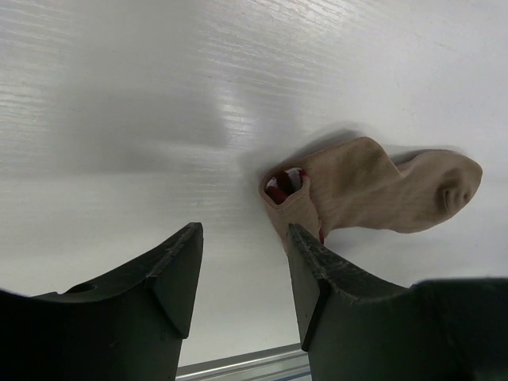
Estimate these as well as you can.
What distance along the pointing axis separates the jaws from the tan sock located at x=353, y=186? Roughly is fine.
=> 0.06 meters.
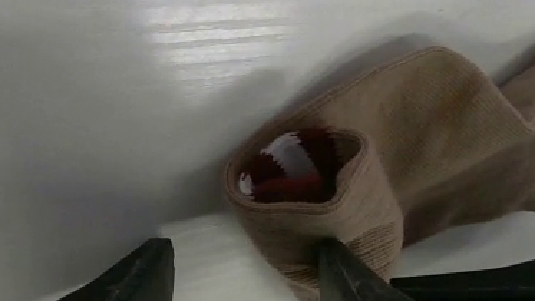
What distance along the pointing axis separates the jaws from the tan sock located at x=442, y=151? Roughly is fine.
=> 0.04 meters.
